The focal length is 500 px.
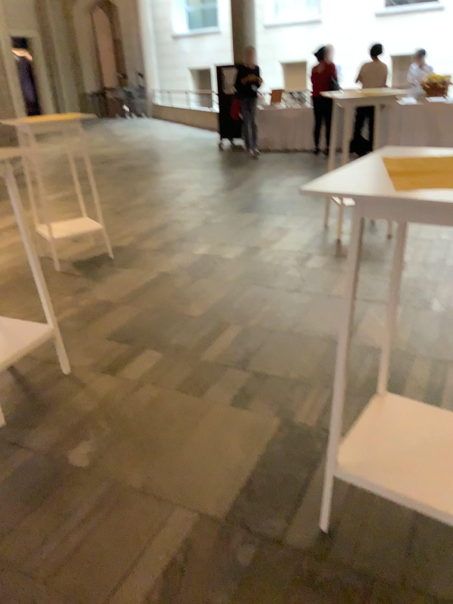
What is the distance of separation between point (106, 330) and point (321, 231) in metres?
2.41

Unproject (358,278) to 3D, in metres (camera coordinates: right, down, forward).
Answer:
(0.94, -0.16, 3.61)

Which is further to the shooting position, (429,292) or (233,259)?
(233,259)

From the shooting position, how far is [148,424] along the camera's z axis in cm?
231

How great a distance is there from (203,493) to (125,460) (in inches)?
15.4

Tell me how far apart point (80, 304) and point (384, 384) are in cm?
227

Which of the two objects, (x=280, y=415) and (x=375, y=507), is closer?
(x=375, y=507)

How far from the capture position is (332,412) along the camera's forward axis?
2238mm

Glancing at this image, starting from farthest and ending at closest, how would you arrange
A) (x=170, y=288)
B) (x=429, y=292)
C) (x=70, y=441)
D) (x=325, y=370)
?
(x=170, y=288) → (x=429, y=292) → (x=325, y=370) → (x=70, y=441)

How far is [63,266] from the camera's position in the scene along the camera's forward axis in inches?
169

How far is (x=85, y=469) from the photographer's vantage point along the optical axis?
207 cm

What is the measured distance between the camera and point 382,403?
1.86m

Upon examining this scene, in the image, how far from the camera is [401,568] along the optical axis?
159 cm

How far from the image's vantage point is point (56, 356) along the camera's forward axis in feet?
9.36

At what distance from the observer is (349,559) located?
1.63 m

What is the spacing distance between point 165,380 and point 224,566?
3.76ft

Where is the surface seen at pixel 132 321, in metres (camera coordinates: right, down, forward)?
(-0.62, 0.14, 3.29)

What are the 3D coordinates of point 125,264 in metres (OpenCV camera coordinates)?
(-0.87, -0.31, 4.26)

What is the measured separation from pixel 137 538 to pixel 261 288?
7.12 feet

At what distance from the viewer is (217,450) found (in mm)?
2123

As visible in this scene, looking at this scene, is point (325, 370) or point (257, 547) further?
point (325, 370)

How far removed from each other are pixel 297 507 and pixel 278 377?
2.73 feet

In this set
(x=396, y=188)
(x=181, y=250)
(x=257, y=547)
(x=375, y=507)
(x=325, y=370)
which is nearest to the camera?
(x=396, y=188)
